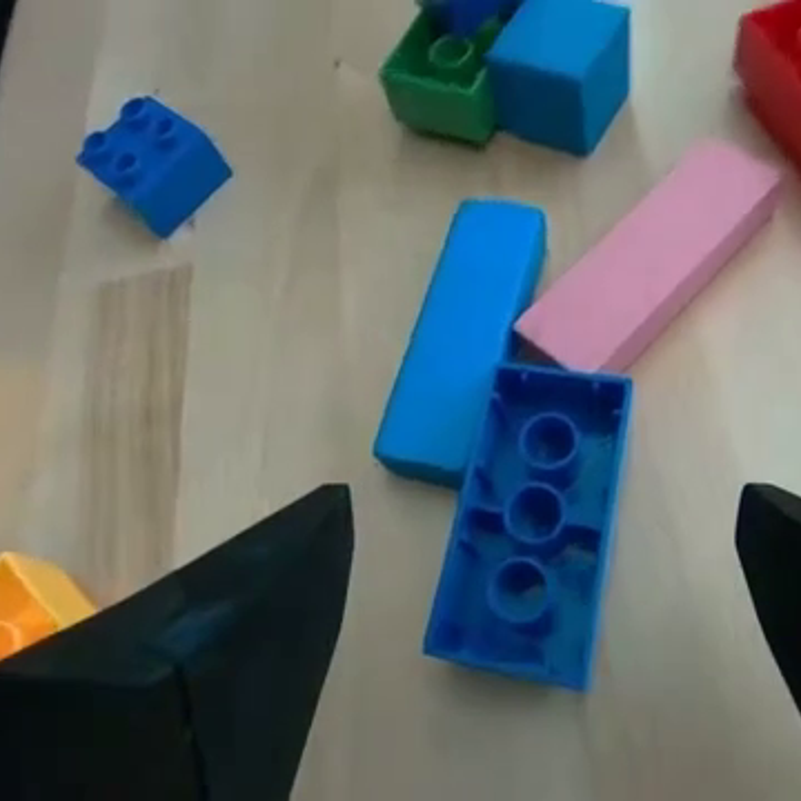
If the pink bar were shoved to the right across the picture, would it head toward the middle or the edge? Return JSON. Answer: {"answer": "the edge"}
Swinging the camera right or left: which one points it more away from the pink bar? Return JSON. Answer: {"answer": "left"}
